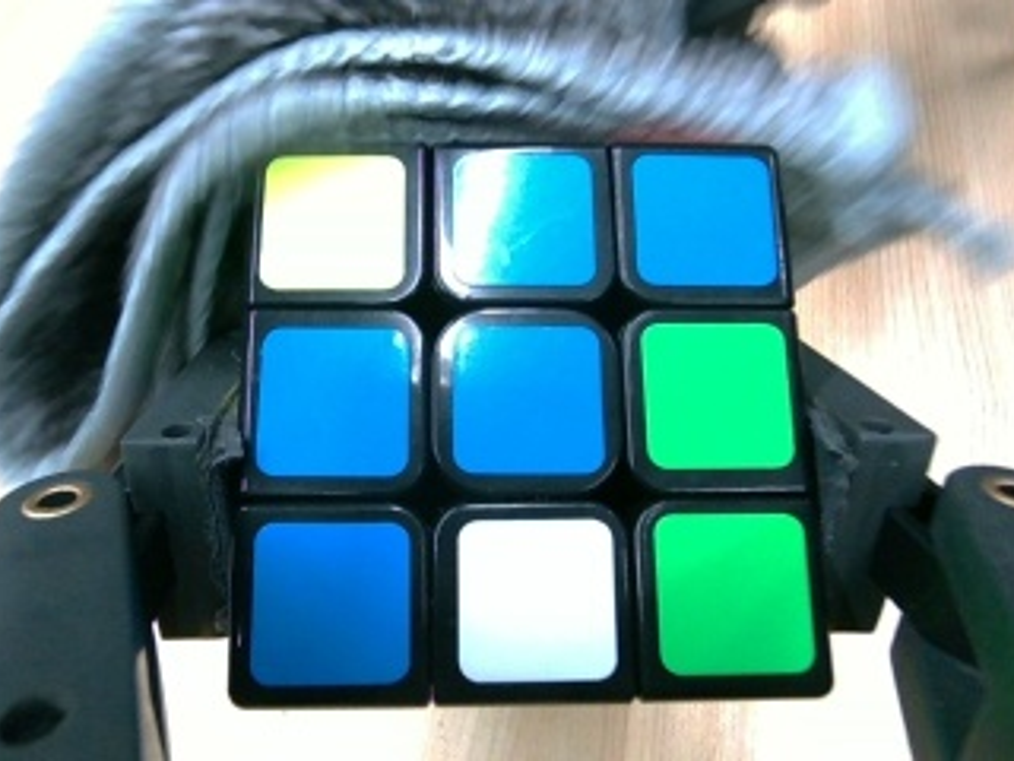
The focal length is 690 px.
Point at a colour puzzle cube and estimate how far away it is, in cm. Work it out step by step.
Pixel: (527, 515)
Opposite edges: (244, 427), (799, 419)
Size in pixels = sqrt((799 - 244)^2 + (427 - 419)^2) = 555 px
Physical size: about 6.4 cm
Distance from the camera = focal length * physical size / size in pixels = 690 * 6.4 / 555 = 8.0 cm
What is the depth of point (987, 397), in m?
0.177
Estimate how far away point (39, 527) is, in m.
0.066
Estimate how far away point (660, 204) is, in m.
0.085
